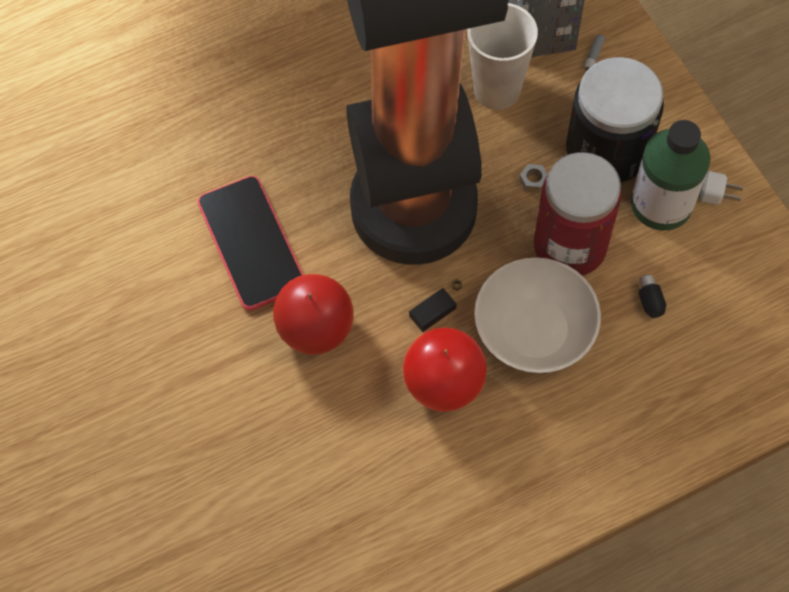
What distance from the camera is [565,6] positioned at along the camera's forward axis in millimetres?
1400

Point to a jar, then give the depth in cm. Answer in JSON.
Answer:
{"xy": [578, 211], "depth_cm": 124.8}

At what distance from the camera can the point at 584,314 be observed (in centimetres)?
132.5

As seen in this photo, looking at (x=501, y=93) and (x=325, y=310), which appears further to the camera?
(x=501, y=93)

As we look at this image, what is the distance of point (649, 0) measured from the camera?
8.330ft

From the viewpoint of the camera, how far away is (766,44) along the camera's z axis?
8.178 feet

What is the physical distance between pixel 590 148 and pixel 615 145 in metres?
0.030

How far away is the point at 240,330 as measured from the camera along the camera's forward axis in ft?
4.413

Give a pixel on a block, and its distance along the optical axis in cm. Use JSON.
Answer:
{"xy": [432, 310], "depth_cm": 133.5}

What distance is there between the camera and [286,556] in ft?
4.098

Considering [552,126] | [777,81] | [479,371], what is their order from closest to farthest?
[479,371], [552,126], [777,81]

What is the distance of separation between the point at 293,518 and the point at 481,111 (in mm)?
479

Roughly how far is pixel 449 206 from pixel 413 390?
20.3cm

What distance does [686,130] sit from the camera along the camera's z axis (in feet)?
4.181

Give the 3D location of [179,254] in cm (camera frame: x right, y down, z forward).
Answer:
(-21.8, -4.2, 138.1)

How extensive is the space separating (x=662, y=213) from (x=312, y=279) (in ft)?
1.163

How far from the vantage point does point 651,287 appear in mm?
1331

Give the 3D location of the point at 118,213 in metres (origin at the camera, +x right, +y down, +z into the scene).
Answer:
(-0.284, -0.085, 1.403)

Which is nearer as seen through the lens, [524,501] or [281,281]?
[524,501]
